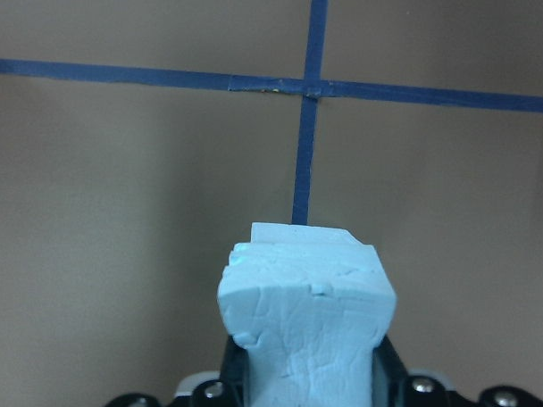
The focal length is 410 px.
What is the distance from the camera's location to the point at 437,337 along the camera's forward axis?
0.280 meters

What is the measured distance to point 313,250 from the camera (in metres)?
0.164

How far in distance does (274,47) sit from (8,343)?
25.5cm

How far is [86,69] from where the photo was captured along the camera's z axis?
248mm

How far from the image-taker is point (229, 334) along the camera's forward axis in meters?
0.140

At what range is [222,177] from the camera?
0.260 meters

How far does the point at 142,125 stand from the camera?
0.254 meters

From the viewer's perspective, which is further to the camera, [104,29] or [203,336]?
[203,336]

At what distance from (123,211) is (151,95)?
75 mm

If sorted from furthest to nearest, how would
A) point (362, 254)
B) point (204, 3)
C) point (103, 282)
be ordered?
point (103, 282)
point (204, 3)
point (362, 254)

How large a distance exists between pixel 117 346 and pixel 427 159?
0.772ft

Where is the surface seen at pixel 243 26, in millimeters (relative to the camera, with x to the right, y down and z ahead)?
(-17, -106, 248)

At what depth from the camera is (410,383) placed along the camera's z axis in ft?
0.360

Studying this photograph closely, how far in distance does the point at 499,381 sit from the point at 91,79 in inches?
13.16

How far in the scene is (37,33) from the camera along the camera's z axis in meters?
0.245

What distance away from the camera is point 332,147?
26.0 centimetres

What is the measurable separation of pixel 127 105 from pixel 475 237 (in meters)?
0.237

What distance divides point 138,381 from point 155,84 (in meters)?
0.194

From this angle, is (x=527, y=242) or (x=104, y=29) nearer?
(x=104, y=29)

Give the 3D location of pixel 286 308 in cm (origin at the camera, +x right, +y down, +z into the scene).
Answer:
(0.5, 3.5, 13.8)

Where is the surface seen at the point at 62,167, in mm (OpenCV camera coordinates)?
(-129, -22, 256)

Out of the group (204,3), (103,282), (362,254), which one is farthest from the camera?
(103,282)

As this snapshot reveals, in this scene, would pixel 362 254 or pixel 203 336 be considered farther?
pixel 203 336
